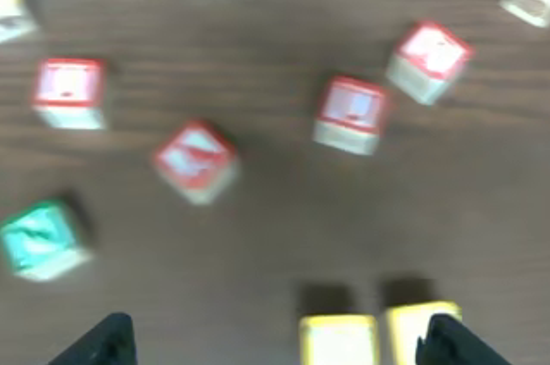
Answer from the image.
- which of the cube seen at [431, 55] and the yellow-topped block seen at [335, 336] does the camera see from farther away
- It would be the cube.
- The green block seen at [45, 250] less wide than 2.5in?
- Yes
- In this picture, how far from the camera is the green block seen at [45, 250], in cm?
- About 28cm from the camera.
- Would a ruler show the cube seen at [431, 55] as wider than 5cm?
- No
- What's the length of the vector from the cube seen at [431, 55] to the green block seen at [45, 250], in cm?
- 23cm or so.
